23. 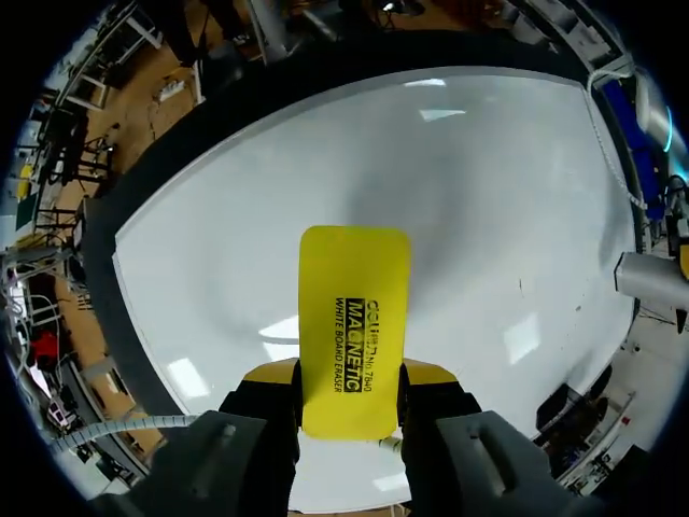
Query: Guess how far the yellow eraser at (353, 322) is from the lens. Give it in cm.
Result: approximately 8.8cm
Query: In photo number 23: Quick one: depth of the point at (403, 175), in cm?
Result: approximately 17.5cm
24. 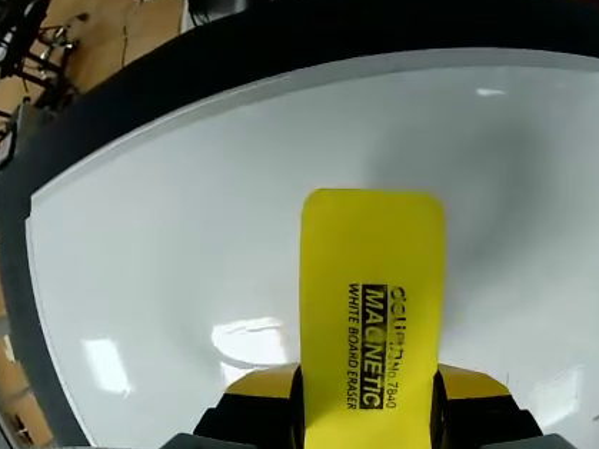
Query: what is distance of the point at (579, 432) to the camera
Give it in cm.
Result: approximately 13.1cm
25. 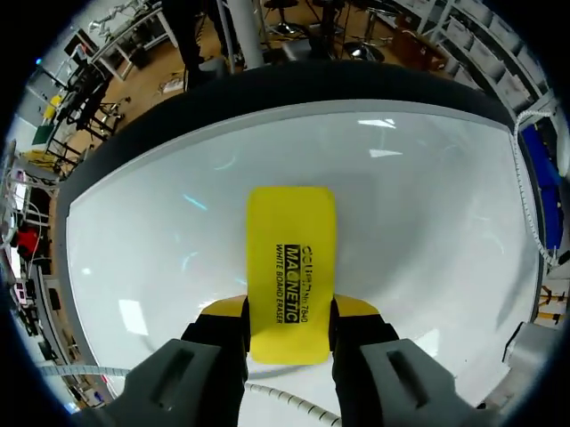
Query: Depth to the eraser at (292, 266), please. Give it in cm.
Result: approximately 8.9cm
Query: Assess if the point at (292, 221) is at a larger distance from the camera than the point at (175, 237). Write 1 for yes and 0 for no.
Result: 0
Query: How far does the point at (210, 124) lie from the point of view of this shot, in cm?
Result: approximately 14.7cm
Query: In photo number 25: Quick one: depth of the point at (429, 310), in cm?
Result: approximately 11.1cm
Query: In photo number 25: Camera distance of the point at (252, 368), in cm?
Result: approximately 11.4cm
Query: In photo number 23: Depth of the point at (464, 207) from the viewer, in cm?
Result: approximately 17.7cm
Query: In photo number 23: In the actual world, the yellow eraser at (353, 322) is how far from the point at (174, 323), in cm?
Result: approximately 22.8cm
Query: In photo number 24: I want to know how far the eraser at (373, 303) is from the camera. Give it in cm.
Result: approximately 8.5cm
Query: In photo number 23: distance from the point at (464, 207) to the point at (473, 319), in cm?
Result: approximately 10.3cm
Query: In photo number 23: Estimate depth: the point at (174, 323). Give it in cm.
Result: approximately 19.2cm
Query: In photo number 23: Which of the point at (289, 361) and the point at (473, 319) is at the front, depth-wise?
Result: the point at (289, 361)
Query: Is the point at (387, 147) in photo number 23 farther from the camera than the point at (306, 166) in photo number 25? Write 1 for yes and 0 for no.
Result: 1
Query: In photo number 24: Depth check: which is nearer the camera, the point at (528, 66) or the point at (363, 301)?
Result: the point at (363, 301)
